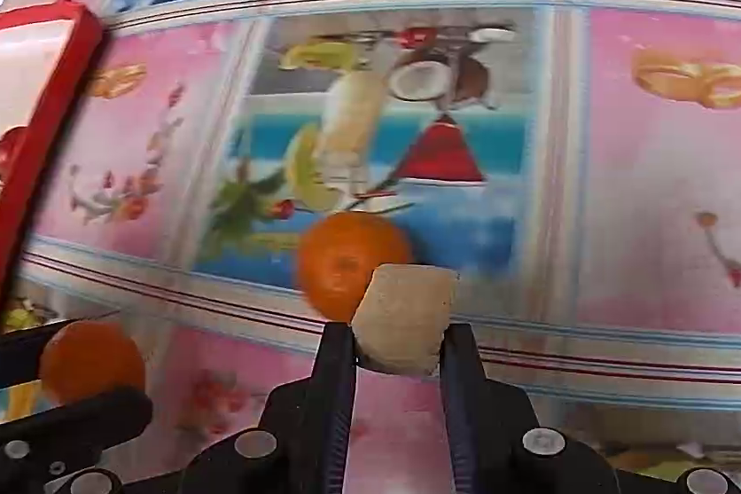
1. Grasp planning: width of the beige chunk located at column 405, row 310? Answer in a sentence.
The estimated width of the beige chunk located at column 405, row 310 is 20 millimetres.
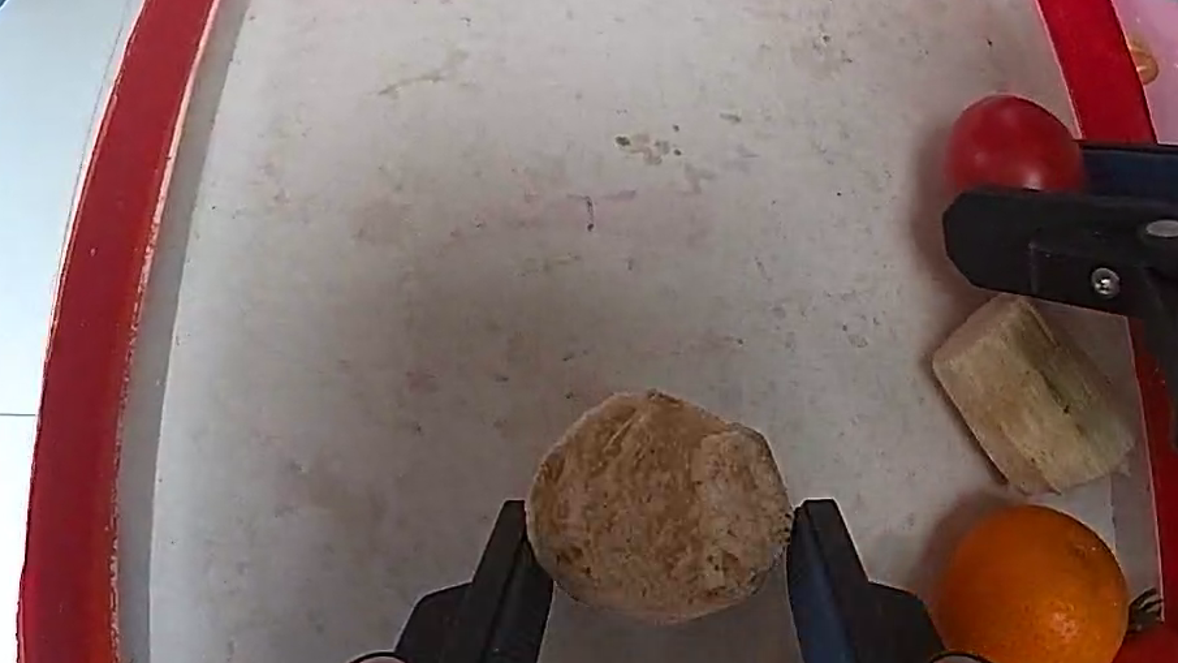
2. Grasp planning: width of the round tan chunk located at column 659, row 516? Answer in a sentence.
The estimated width of the round tan chunk located at column 659, row 516 is 34 millimetres.
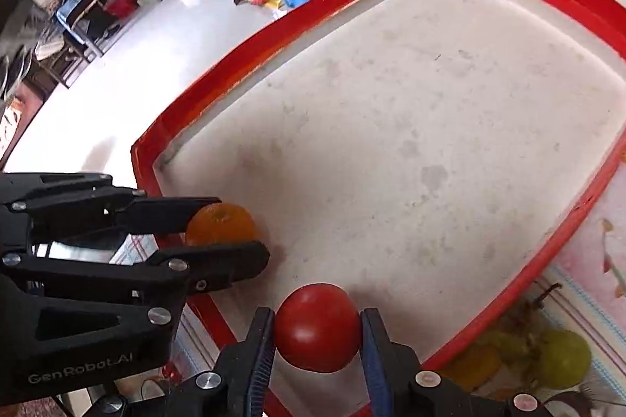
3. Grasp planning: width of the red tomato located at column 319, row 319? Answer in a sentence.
The estimated width of the red tomato located at column 319, row 319 is 30 millimetres.
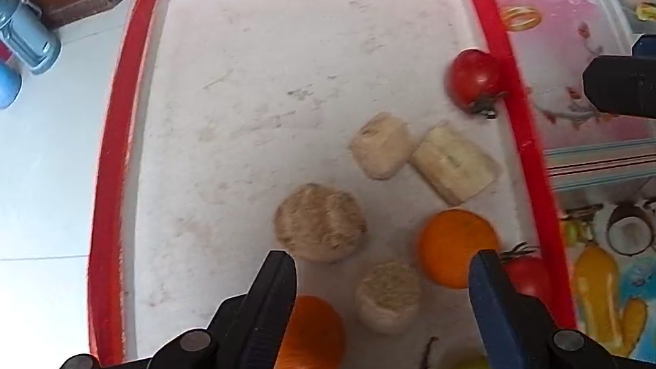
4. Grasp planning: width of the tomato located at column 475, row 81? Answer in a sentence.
The estimated width of the tomato located at column 475, row 81 is 31 millimetres.
